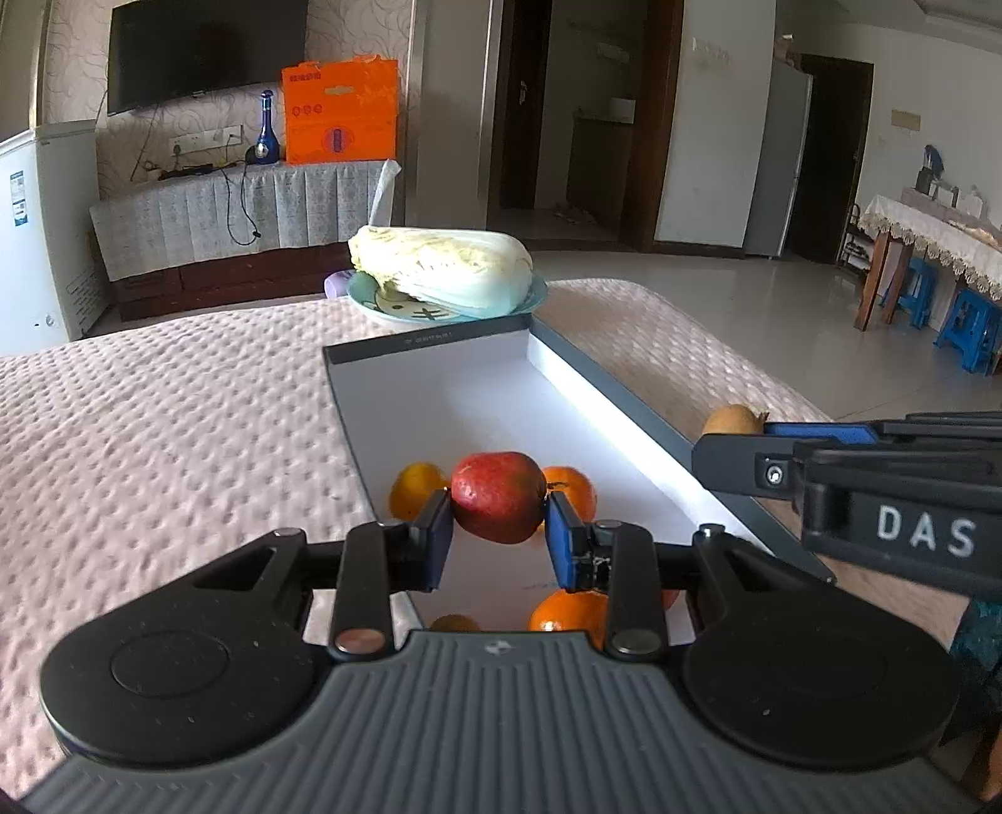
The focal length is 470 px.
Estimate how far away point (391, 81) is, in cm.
130.0
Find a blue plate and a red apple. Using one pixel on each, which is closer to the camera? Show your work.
Blue plate: at (363, 283), depth ~ 47.2 cm
Red apple: at (499, 490), depth ~ 14.2 cm
Compare the depths: 14.2 < 47.2
Closer to the camera: red apple
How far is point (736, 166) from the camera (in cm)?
239.0
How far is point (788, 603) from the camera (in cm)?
6.0
